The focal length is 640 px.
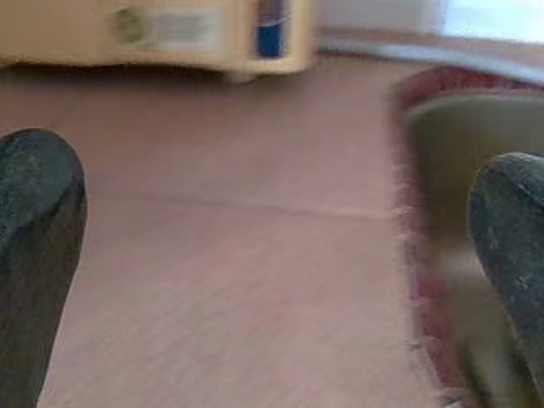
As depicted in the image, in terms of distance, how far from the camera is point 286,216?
27.6 cm

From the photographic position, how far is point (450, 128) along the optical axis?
426 millimetres

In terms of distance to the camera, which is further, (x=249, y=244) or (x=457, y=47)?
(x=457, y=47)

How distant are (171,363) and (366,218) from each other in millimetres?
115

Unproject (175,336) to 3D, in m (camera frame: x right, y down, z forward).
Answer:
(-0.032, 0.044, 0.212)

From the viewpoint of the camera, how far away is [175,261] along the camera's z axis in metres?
0.245

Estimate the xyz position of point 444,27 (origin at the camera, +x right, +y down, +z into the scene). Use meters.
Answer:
(0.136, -0.139, 0.485)

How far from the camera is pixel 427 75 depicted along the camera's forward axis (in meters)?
0.420

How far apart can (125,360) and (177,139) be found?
148mm

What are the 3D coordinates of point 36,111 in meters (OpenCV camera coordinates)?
(-0.130, -0.051, 0.337)

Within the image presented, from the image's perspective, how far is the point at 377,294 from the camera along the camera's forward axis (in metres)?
0.239

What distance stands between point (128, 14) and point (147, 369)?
0.678 feet

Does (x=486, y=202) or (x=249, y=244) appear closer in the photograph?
(x=486, y=202)

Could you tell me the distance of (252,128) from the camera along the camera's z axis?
339 mm

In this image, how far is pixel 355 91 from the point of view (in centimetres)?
38.8

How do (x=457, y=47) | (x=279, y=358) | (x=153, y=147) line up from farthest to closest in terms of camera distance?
(x=457, y=47) → (x=153, y=147) → (x=279, y=358)

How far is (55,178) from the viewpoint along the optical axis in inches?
3.41

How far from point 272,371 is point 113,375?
5.0cm

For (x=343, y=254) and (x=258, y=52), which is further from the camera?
(x=258, y=52)

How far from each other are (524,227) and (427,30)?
42.9 centimetres

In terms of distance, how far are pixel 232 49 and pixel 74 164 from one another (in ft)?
0.854

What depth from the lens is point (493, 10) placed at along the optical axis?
1.562 ft

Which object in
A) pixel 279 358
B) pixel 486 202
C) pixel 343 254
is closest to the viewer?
pixel 486 202
